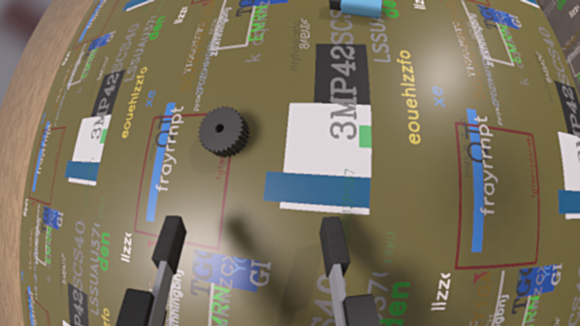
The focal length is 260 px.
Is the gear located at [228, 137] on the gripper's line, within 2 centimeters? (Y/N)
N
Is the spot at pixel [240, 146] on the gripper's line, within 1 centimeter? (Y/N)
N
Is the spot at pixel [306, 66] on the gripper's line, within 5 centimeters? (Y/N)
N
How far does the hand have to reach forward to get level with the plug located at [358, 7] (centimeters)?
12.4 centimeters
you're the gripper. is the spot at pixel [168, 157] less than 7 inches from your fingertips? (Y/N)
Y
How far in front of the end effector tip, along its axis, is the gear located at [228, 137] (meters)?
0.054 meters
